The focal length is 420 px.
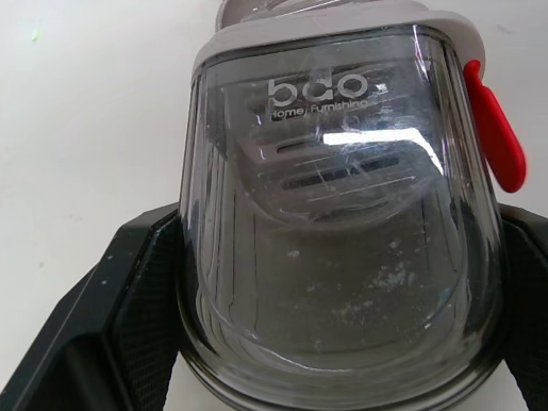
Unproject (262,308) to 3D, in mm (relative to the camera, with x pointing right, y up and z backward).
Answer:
(-2, -19, -77)

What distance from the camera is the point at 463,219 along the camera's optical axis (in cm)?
7.6

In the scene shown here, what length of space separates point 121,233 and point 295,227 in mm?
33

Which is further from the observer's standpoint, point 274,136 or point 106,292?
point 274,136

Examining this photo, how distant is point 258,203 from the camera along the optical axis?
8.3cm

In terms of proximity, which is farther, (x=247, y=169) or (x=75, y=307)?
(x=247, y=169)

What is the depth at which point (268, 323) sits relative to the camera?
0.076m

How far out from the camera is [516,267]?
0.076m

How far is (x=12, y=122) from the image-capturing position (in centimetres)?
16.5

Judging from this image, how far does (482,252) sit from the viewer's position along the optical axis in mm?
74

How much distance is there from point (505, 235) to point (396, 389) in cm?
3.7

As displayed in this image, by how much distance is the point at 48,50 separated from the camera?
0.171m

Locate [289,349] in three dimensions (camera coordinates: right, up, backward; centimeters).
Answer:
(0.3, -2.5, -7.4)

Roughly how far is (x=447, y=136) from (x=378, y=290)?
0.034m

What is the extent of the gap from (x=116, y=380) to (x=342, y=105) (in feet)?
0.210

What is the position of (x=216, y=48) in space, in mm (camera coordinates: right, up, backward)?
(-13, 37, -96)

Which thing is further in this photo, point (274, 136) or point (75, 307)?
point (274, 136)

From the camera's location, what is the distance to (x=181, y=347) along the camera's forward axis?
83 mm

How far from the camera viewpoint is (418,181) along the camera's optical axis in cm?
7.8

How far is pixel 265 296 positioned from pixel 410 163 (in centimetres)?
3.8
